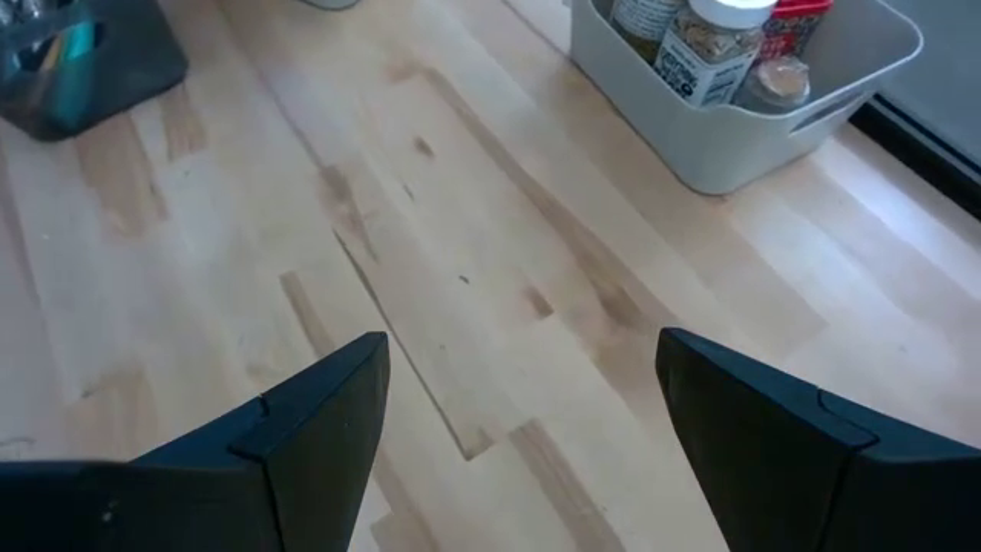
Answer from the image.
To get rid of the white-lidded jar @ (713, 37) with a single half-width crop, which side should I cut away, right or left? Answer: right
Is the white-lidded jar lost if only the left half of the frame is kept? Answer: yes
